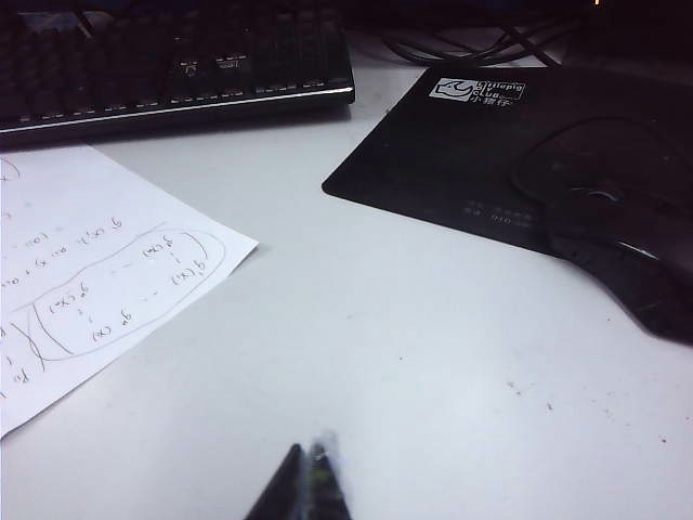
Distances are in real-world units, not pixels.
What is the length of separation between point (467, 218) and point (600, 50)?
0.279 m

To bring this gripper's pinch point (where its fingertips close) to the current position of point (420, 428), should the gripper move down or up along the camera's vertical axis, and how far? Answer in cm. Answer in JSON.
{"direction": "down", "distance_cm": 3.4}

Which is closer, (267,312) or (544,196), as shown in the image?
(267,312)

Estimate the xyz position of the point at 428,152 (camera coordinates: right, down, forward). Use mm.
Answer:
(55, -77, 358)

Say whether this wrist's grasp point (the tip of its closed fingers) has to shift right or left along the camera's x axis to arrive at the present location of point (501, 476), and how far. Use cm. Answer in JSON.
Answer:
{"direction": "right", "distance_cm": 6.6}

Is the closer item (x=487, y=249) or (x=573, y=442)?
(x=573, y=442)

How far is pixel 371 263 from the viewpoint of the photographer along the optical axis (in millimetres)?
278

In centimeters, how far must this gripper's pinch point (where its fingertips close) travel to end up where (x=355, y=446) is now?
11.4

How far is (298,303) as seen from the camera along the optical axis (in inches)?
10.18

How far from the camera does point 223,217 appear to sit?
314 millimetres

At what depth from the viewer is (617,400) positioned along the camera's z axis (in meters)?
0.211

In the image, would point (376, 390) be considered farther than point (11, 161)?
No

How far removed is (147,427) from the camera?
212mm

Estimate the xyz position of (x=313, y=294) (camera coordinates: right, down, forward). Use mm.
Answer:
(-21, 19, 263)

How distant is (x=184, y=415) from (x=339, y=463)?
2.81 inches

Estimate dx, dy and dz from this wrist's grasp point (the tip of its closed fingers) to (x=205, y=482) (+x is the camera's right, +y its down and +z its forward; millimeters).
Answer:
(-49, 51, 98)

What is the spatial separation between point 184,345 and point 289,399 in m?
0.063

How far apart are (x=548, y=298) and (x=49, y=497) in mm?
239

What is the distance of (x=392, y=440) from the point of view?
0.666 ft

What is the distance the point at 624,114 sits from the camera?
38.0cm

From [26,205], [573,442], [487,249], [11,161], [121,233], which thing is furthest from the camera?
[11,161]

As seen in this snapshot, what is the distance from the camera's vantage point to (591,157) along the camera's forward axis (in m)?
0.340

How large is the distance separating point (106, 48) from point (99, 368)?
1.001 ft

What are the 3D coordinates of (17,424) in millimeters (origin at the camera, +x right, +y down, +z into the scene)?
(-146, 72, 215)

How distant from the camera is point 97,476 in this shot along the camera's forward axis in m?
0.197

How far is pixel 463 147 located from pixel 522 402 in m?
0.205

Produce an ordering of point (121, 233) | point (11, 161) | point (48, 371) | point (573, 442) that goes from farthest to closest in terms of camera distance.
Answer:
1. point (11, 161)
2. point (121, 233)
3. point (48, 371)
4. point (573, 442)
